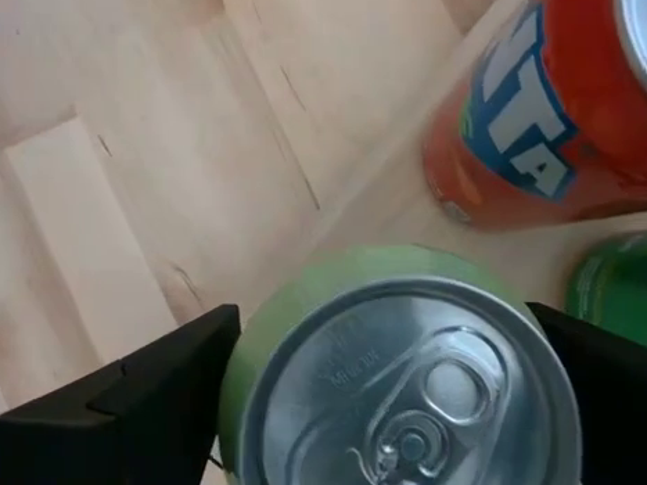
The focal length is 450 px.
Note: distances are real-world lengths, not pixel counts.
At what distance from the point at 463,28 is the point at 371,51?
0.174 feet

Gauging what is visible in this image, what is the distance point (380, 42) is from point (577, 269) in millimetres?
153

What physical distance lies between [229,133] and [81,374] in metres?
0.143

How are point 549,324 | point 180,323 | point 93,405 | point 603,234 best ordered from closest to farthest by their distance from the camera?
point 93,405
point 549,324
point 603,234
point 180,323

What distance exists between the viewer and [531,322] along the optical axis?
74 millimetres

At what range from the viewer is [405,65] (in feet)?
0.790

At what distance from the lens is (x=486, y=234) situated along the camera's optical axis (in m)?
0.190

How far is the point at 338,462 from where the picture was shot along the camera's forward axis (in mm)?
74

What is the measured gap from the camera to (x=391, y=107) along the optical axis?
0.239 m

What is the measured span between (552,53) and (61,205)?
0.232 m

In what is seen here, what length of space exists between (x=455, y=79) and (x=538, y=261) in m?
0.087

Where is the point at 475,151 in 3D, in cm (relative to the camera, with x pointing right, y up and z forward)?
(4.6, 2.7, 13.2)

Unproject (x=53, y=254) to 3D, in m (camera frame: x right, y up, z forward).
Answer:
(-0.137, -0.006, 0.232)

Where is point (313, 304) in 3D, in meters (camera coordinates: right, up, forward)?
(-0.002, -0.010, 0.074)

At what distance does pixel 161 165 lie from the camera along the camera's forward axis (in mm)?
235

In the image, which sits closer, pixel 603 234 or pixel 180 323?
pixel 603 234

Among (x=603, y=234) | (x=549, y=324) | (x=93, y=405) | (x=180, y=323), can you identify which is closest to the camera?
(x=93, y=405)

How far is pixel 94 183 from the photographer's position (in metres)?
0.234

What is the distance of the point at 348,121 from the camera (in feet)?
0.783

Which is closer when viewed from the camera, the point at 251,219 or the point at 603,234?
the point at 603,234

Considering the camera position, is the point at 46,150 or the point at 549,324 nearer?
the point at 549,324

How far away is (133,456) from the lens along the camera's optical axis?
6.6cm

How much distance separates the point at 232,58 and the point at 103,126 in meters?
0.076
